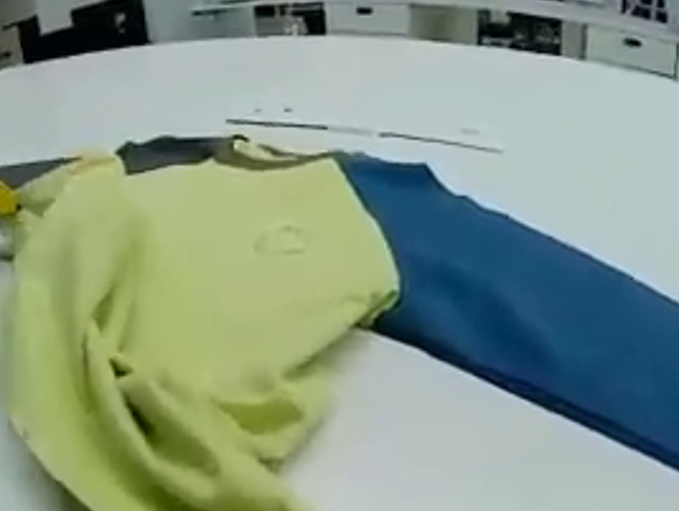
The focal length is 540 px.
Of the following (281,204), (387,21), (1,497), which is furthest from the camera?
(387,21)

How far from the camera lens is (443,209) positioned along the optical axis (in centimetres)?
33.7

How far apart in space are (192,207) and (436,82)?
17.62 inches

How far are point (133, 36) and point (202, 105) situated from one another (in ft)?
7.435

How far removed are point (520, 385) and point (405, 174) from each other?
0.201 m

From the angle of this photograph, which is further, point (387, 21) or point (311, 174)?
point (387, 21)

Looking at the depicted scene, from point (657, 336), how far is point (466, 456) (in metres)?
0.126

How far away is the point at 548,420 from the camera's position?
0.192m

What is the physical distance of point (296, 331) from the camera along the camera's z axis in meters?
0.228

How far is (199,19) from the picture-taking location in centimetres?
277.7

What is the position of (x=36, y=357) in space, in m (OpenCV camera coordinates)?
(-0.113, 0.036, 0.175)

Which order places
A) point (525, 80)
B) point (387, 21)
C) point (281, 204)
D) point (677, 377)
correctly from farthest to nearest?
point (387, 21)
point (525, 80)
point (281, 204)
point (677, 377)

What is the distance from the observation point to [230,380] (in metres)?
0.194

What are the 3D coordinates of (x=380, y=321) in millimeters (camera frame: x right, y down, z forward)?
(19, 30, 244)

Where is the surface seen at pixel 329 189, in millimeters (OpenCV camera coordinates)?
(-6, -44, 354)

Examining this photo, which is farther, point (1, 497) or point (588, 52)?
point (588, 52)

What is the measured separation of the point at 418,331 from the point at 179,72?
2.500 ft

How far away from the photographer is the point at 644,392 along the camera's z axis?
0.199 metres

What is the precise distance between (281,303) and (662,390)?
180 mm

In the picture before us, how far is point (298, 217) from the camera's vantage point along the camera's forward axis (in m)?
0.325

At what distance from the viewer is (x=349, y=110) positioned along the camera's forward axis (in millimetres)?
561

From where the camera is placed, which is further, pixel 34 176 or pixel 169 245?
pixel 34 176

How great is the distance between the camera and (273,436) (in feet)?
0.595
